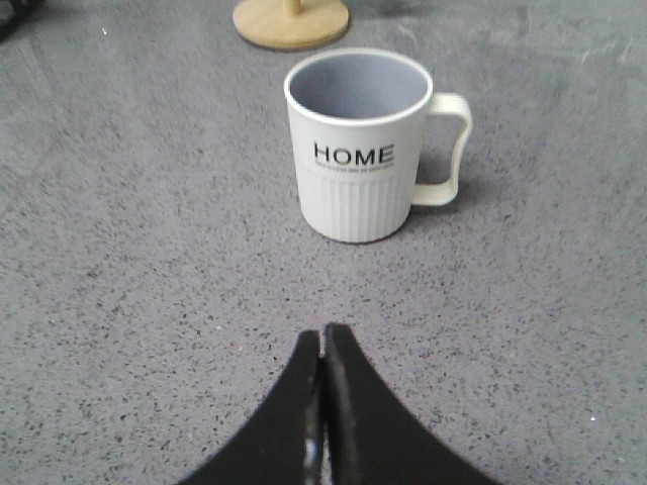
What's the depth to the thin squarish handle at (459, 144)? Use a full sentence. -> By my estimate, the thin squarish handle at (459, 144) is 29.5 centimeters from the camera.
Where along the depth axis is the spot at pixel (177, 188), counting from the camera? Use a full sentence. -> The camera depth at the spot at pixel (177, 188) is 36.5 centimeters.
How far is the thin squarish handle at (459, 144) from the spot at pixel (367, 222)? Use a full sentence. -> The estimated distance from the spot at pixel (367, 222) to the thin squarish handle at (459, 144) is 7.1 centimeters.
Is distance camera to the spot at pixel (367, 222) smaller than 60 centimeters? (yes/no) -> yes
Quick one: depth of the spot at pixel (485, 363)? Use a full sentence. -> The spot at pixel (485, 363) is at a depth of 26.2 centimeters.
Distance of the spot at pixel (548, 185) from the lens? Use a full sentence. -> The spot at pixel (548, 185) sits 35.7 centimeters from the camera.
Find the distance between the spot at pixel (482, 351) and the camera. Use a full sentence. -> Seen from the camera, the spot at pixel (482, 351) lies at a depth of 26.6 centimeters.
